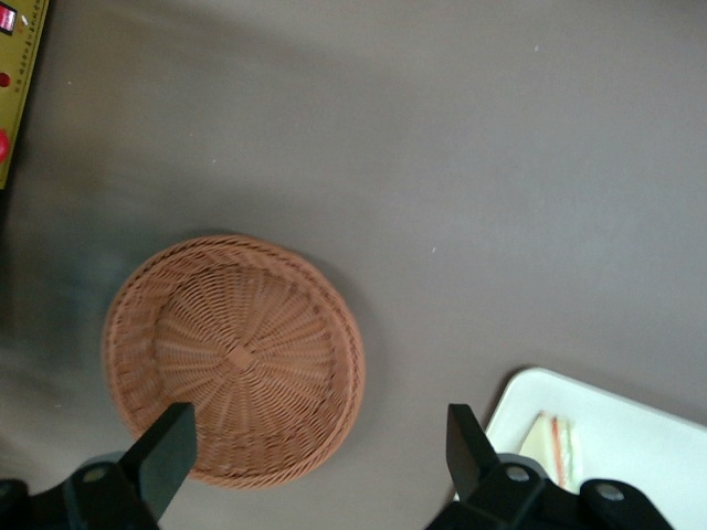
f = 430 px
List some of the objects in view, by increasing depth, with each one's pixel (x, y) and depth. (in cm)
- brown wicker basket: [267, 354], 50.0 cm
- white tray: [661, 454], 51.1 cm

